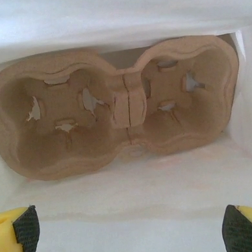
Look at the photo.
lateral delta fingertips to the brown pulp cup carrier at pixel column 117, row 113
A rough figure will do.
Looks like 1 centimetre left.
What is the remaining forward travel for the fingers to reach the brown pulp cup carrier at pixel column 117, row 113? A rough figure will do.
That'd be 13 centimetres.
